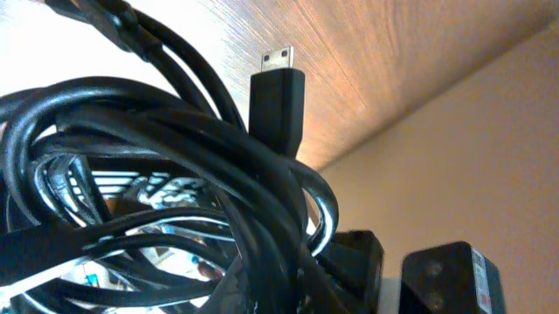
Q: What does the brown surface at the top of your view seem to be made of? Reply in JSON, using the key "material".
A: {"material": "wood"}
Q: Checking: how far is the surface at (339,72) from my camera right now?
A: 39.5 centimetres
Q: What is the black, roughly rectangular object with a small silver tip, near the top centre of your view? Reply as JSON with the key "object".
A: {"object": "cable connector"}
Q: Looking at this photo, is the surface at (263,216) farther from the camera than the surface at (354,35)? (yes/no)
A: no
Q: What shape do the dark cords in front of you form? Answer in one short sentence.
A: They curve into a bundle of overlapping loops.
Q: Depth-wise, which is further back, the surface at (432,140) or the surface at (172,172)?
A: the surface at (432,140)
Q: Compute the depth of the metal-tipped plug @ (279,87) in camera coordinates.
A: 9.8 centimetres
